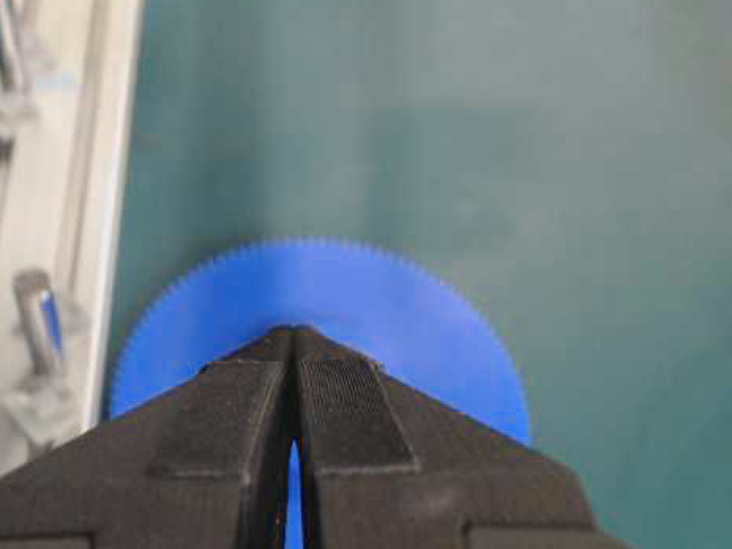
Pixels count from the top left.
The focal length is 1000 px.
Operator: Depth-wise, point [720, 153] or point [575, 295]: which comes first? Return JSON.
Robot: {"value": "point [575, 295]"}
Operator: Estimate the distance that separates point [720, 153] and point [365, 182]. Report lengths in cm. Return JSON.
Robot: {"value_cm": 18.7}
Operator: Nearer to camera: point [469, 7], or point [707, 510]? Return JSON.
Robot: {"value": "point [707, 510]"}
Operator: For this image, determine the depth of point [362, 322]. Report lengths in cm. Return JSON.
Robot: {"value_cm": 40.8}
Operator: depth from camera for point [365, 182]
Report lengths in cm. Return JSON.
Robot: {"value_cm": 46.9}
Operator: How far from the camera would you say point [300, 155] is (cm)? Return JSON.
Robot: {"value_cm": 47.2}
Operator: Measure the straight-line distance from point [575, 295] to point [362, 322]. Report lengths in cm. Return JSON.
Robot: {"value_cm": 10.2}
